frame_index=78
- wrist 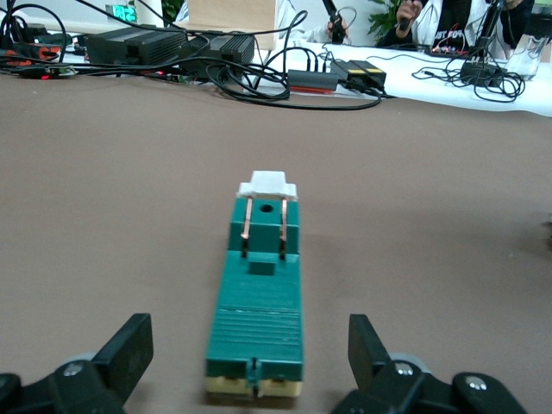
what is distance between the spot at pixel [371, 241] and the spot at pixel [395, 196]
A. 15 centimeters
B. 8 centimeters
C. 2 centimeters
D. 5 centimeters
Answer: B
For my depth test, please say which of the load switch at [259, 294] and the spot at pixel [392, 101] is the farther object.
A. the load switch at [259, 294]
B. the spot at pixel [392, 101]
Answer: B
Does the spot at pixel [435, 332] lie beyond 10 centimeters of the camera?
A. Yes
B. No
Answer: A
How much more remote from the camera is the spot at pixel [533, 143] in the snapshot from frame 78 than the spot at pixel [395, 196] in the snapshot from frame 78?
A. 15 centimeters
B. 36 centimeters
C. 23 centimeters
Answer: A
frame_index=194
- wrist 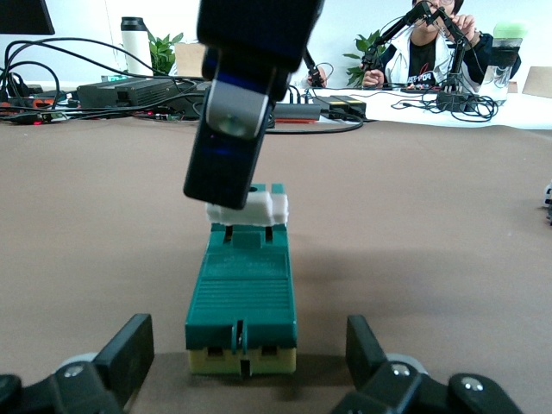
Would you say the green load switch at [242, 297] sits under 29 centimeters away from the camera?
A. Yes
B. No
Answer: A
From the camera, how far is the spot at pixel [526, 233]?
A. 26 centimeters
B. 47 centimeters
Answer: A
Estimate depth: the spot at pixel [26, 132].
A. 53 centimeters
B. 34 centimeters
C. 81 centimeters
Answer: A
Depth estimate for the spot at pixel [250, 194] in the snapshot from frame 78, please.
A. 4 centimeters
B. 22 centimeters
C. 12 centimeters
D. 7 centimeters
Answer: B
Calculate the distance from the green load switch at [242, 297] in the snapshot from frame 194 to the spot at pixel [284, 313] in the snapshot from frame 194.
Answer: 2 centimeters
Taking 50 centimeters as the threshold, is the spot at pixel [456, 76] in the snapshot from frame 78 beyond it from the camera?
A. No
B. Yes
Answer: B
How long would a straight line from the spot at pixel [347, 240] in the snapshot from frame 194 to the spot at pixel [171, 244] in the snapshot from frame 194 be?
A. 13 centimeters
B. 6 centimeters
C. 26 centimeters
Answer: A
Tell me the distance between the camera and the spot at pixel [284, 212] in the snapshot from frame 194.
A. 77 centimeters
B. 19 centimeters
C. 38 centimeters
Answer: B
